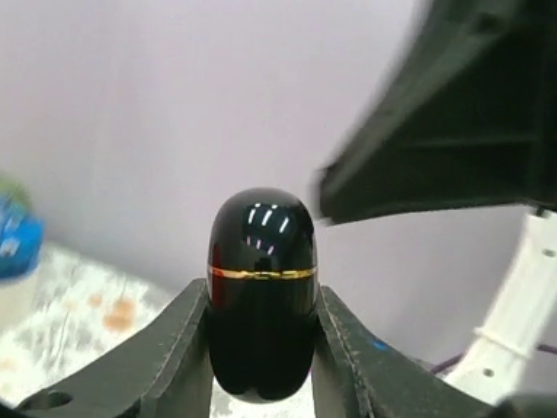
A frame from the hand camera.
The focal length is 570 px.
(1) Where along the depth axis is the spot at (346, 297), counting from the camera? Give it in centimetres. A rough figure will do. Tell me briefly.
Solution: The depth of the spot at (346, 297) is 83 centimetres.
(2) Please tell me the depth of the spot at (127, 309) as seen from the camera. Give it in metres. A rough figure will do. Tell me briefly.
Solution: The estimated depth of the spot at (127, 309) from the camera is 0.77 metres.
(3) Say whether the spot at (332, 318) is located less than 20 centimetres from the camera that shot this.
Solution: Yes.
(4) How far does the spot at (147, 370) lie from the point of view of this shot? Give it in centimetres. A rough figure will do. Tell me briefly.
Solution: From the viewpoint of this photo, the spot at (147, 370) is 9 centimetres away.
